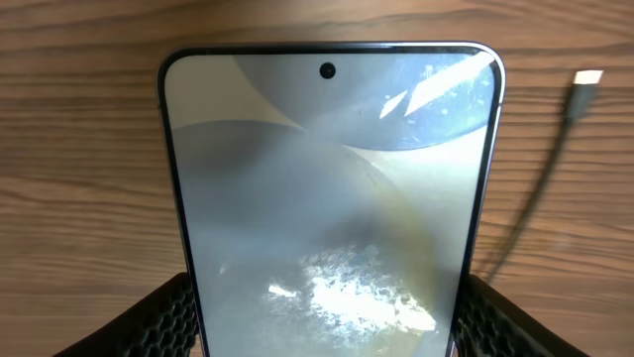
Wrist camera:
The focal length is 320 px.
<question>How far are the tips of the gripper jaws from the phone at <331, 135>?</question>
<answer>4.9 centimeters</answer>
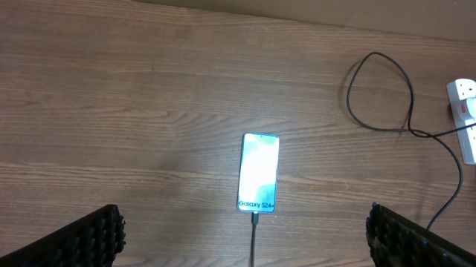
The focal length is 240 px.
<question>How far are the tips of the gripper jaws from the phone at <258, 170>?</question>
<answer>40.4 centimeters</answer>
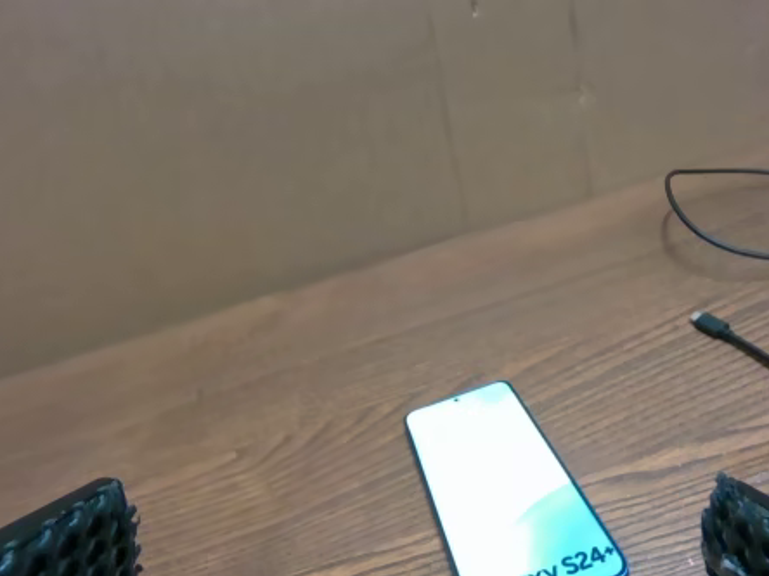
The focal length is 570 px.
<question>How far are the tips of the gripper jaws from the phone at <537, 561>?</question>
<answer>19.6 centimeters</answer>
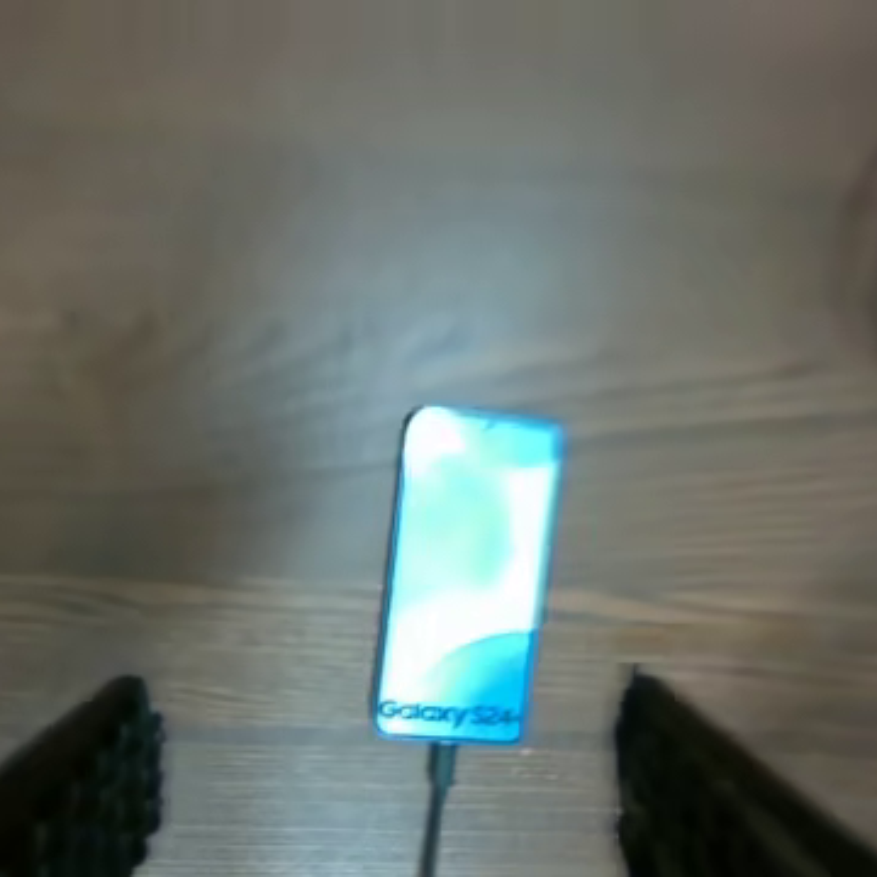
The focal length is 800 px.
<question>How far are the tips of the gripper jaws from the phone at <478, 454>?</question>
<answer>29.0 centimeters</answer>
